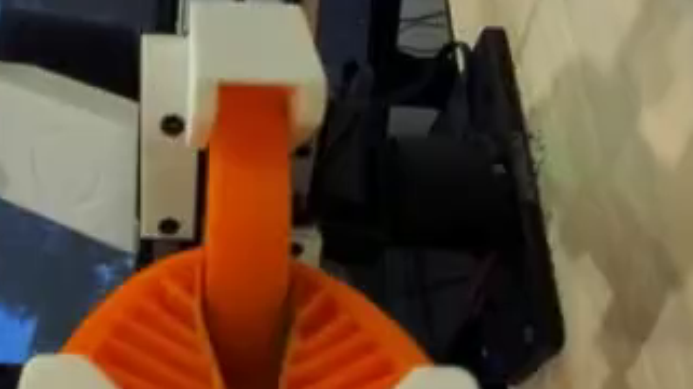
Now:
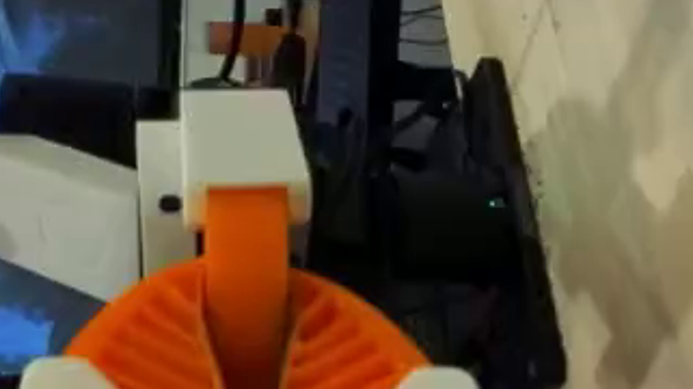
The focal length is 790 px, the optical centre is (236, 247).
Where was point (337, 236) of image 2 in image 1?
[337, 193]
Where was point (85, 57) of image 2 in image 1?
hidden
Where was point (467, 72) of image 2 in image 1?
[470, 43]
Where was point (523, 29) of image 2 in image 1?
out of view
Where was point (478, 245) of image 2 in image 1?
[477, 210]
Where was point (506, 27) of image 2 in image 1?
out of view
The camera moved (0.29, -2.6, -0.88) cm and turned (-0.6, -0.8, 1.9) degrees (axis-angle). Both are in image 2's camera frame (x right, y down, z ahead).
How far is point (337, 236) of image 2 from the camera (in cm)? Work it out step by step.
Match in image 1: (337, 193)
Lens distortion: small
With the camera's turn undone = (337, 193) rotated by (0.6, 0.8, -1.9) degrees = (346, 181)
Shift in y = 181 - 236 = -55 px
Pixels from centre = 181 - 247 = -66 px
Depth = (focal length * move down - pixels from centre * move ahead) / shift = (790 * (-2.6) - (-66) * (-0.88)) / (-55) = (-2054 - 58.08) / (-55) = -2112.08 / (-55) = 38.4 cm
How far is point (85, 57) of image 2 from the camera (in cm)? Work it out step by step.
Match in image 1: hidden, so can't triangulate
Depth: about 229.4 cm
